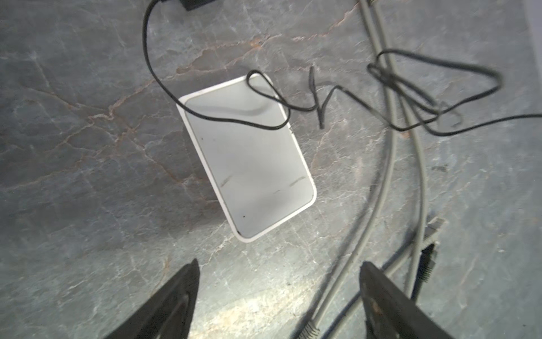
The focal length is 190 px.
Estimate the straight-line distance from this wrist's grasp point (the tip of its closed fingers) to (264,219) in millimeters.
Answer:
46

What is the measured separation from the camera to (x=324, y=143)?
7.11 inches

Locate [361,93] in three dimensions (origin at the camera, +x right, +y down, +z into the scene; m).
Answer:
(0.090, -0.070, 0.197)

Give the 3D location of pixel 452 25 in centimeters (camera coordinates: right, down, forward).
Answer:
(23.2, -17.2, 24.7)

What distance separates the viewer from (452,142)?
0.758 feet

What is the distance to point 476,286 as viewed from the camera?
0.226 meters

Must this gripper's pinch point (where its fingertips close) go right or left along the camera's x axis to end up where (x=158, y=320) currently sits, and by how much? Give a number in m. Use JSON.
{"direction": "left", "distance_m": 0.036}

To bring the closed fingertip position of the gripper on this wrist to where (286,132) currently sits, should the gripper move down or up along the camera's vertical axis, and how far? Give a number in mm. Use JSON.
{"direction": "up", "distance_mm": 75}

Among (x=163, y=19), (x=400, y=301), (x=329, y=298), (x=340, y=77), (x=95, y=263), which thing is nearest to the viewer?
(x=400, y=301)

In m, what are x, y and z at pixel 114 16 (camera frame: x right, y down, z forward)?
(-0.117, -0.102, 0.139)

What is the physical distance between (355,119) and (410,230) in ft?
0.414

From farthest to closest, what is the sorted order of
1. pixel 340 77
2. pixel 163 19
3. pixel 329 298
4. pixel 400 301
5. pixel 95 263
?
pixel 340 77, pixel 329 298, pixel 163 19, pixel 95 263, pixel 400 301

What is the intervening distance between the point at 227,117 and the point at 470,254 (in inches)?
12.26

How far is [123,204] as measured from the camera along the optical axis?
132 mm

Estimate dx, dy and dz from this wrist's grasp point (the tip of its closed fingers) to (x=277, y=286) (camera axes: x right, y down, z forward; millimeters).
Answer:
(4, 43, 65)

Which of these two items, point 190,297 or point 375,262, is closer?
point 190,297

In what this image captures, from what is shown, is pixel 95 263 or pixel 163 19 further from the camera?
pixel 163 19

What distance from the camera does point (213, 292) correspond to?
0.475 feet

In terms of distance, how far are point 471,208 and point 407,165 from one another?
0.111 metres

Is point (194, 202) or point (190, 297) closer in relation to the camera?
point (190, 297)

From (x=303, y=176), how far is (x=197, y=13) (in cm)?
15.1

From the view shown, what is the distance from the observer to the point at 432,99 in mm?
226

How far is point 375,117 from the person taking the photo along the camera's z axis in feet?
0.656

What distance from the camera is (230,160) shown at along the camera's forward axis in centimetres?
13.4

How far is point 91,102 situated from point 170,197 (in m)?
0.080

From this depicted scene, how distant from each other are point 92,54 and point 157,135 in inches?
2.60

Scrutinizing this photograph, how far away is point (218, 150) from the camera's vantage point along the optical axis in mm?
132
